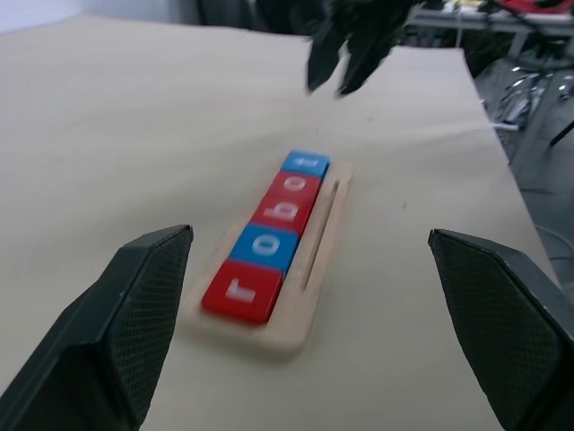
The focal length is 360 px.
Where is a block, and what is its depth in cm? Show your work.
Pixel: (242, 292)
Edges: (210, 283), (275, 300)
Size in pixels = √((275 − 210)² + (300 − 283)²) = 67 px
True size ≈ 3.4 cm
Distance = focal length × true size / size in pixels = 360 × 3.4 / 67 = 18.3 cm
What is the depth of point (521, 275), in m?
0.068
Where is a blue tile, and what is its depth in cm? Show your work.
Pixel: (300, 162)
Edges: (285, 159), (327, 167)
Size in pixels = √((327 − 285)² + (167 − 159)²) = 43 px
True size ≈ 3.4 cm
Distance = focal length × true size / size in pixels = 360 × 3.4 / 43 = 28.5 cm
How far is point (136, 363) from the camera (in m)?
0.065
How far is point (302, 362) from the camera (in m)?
0.161
